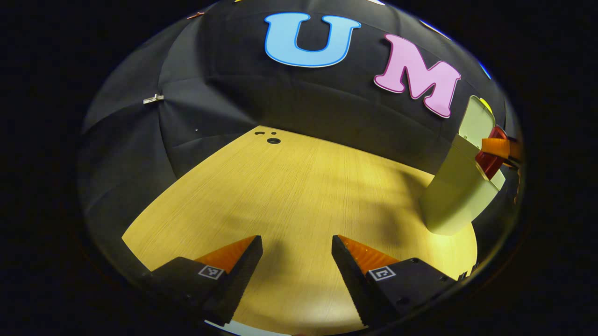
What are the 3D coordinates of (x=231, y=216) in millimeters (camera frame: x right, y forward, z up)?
(-147, 277, -105)

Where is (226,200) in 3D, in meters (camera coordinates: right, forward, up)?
(-0.174, 0.311, -0.075)

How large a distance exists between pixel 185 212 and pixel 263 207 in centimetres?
18.5

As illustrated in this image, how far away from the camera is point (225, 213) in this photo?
282mm

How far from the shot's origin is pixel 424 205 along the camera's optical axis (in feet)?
1.204

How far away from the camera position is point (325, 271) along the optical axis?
20.8 cm

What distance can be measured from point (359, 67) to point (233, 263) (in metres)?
0.609

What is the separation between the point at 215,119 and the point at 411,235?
90.9 centimetres

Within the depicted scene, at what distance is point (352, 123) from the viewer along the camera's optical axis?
1.826 feet

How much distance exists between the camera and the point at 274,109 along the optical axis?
600 mm

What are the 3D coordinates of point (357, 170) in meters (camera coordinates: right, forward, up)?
(0.196, 0.519, 0.006)

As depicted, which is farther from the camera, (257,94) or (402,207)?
(257,94)

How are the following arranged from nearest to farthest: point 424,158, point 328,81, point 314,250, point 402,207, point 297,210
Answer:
point 314,250 → point 297,210 → point 402,207 → point 328,81 → point 424,158

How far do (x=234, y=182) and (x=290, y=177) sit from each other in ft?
0.516

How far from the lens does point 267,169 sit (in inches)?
17.52

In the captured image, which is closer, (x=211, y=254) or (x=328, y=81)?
(x=211, y=254)

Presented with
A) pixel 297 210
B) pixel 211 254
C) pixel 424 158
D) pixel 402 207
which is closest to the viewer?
pixel 211 254

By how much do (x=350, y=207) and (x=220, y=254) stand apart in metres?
0.326

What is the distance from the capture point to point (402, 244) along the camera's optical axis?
26.0 centimetres

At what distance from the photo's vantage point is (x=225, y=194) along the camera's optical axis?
32.7 centimetres

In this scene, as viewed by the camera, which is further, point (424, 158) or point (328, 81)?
point (424, 158)

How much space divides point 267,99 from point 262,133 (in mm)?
182

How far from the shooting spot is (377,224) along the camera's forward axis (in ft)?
1.043
